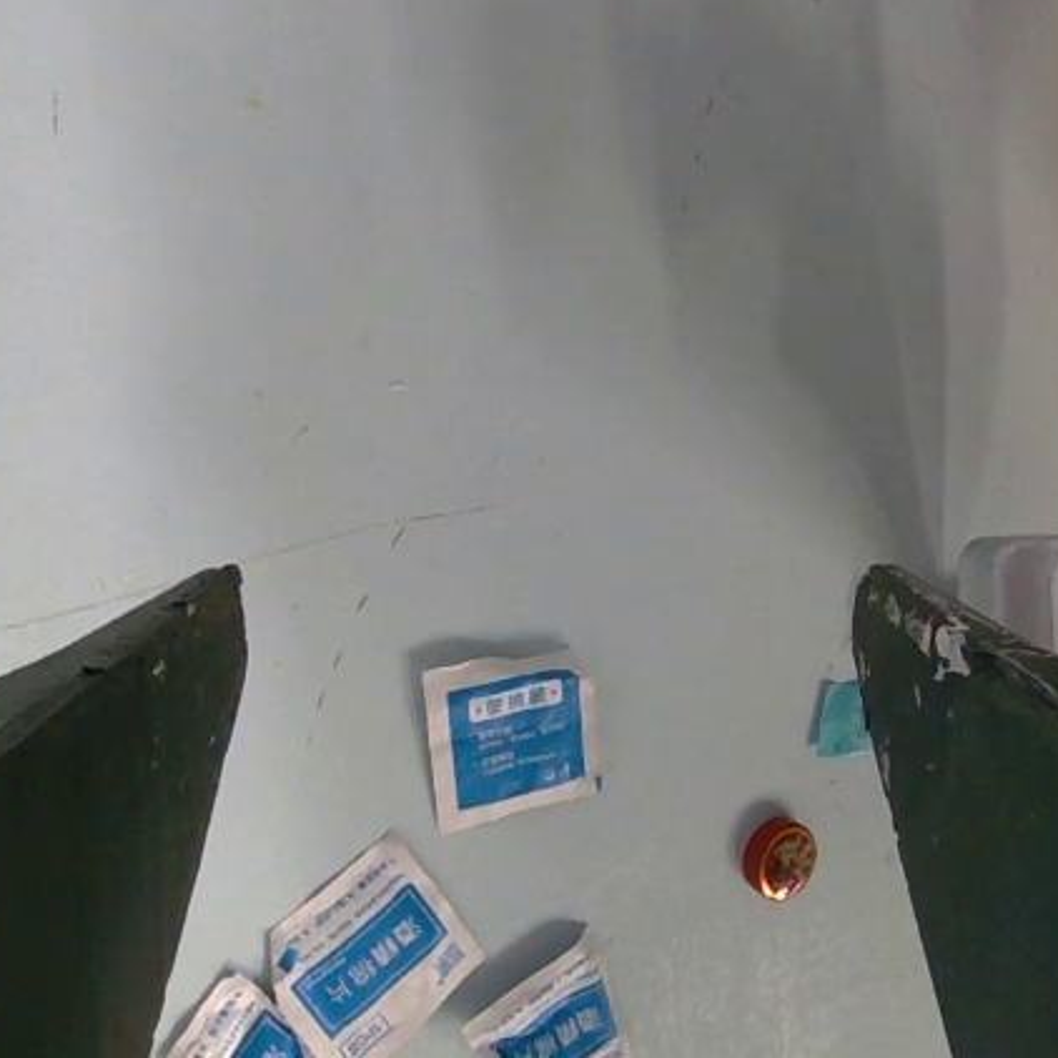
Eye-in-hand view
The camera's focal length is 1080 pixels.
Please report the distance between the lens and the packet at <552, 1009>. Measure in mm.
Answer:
about 312 mm
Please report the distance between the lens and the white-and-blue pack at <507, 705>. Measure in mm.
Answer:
about 296 mm
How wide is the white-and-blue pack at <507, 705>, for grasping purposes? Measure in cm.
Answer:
about 5 cm
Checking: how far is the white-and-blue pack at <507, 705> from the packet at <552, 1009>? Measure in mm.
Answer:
about 94 mm
